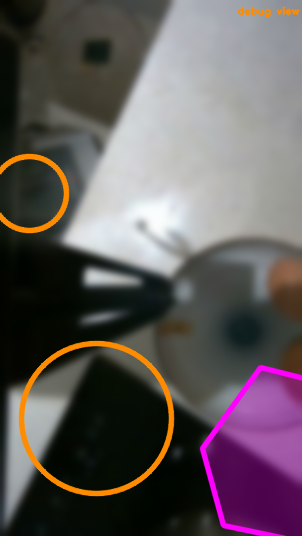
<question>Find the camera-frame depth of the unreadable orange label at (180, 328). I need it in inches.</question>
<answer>11.0 in</answer>
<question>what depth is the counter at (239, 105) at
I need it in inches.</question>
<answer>11.0 in</answer>
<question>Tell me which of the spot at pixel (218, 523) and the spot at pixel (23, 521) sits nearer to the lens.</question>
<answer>the spot at pixel (218, 523)</answer>
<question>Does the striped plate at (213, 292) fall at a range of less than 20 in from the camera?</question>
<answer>yes</answer>
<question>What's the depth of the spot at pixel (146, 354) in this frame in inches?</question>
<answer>11.9 in</answer>
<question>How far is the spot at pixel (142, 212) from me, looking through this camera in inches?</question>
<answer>12.0 in</answer>
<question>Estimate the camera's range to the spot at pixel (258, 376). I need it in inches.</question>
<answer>10.6 in</answer>
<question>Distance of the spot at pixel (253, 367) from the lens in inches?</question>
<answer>10.7 in</answer>
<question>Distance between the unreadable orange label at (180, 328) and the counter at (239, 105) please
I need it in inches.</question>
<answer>9.4 in</answer>
